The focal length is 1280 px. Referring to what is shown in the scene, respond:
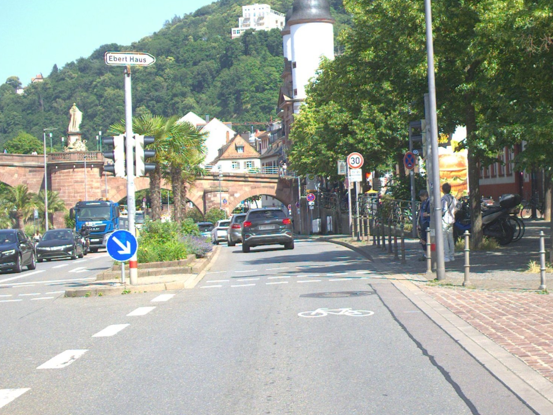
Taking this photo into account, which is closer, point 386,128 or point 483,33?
point 483,33

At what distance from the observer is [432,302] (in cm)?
1834

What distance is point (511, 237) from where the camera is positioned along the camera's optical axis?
3223cm

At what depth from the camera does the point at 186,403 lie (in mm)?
9727

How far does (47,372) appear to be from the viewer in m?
11.8

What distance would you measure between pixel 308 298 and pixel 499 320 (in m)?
5.21

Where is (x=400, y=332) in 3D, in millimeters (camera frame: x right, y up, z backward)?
(1410, -1415, -14560)

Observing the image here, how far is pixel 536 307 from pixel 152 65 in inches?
489

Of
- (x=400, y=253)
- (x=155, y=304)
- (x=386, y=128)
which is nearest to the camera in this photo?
(x=155, y=304)

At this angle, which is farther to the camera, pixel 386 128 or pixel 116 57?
pixel 386 128

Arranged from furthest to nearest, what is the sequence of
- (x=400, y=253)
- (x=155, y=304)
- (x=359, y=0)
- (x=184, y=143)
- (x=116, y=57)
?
(x=184, y=143)
(x=400, y=253)
(x=359, y=0)
(x=116, y=57)
(x=155, y=304)

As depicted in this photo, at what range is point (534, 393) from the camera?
9.65m

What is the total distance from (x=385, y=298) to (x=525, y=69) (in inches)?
267

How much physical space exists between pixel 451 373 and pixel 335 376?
1010 millimetres

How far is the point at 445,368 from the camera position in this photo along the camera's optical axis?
11.2 metres

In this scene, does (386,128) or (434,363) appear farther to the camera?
(386,128)

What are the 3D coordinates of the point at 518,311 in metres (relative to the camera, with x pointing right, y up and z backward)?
(3.10, -1.33, -16.32)

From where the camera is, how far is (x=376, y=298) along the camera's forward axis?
19.5m

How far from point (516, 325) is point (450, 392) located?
4.87 metres

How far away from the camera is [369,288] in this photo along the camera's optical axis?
2165 centimetres

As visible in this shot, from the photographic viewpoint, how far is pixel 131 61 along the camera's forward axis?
86.4 ft

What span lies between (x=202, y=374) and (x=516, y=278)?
484 inches

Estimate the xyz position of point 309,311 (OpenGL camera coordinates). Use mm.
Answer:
(455, -1429, -17748)
